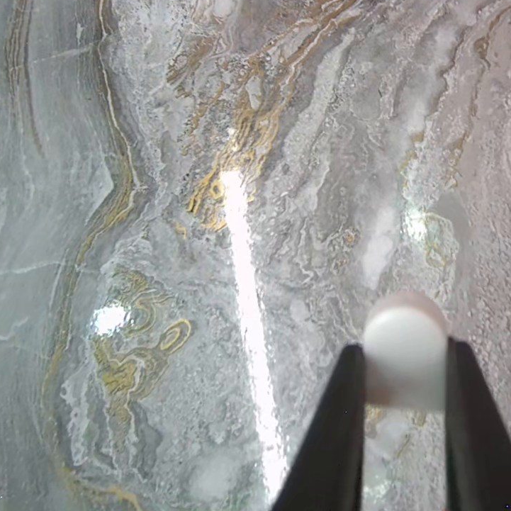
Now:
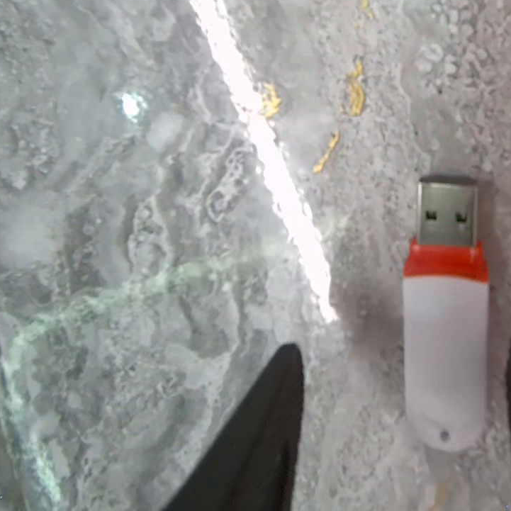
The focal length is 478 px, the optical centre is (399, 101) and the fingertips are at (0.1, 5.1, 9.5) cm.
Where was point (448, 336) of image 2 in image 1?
out of view
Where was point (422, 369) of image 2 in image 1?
out of view
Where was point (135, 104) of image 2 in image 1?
[299, 400]
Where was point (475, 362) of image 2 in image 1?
out of view
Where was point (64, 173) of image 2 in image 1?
[248, 437]
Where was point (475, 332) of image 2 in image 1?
out of view
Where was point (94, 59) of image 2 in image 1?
[284, 370]
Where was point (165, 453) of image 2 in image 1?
out of view
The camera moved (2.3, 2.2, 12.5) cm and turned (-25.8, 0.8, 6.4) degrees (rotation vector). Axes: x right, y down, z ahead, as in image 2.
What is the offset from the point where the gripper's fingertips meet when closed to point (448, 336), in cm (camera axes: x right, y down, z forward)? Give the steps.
In image 1: out of view, so can't triangulate
Depth by eye ≈ 9.7 cm
Right of the camera ≈ 1.0 cm
Down from the camera ≈ 4.4 cm
From the fingertips = (right, down, depth) - fingertips = (1.0, 4.4, 9.7) - (0.1, 5.1, 9.5) = (0.9, -0.7, 0.2) cm
Between the fingers? yes
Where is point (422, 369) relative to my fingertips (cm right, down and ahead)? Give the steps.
In image 1: out of view, so can't triangulate
Depth by eye ≈ 9.9 cm
Right of the camera ≈ 0.5 cm
Down from the camera ≈ 5.2 cm
From the fingertips = (right, down, depth) - fingertips = (0.5, 5.2, 9.9) - (0.1, 5.1, 9.5) = (0.4, 0.1, 0.4) cm
Between the fingers? yes
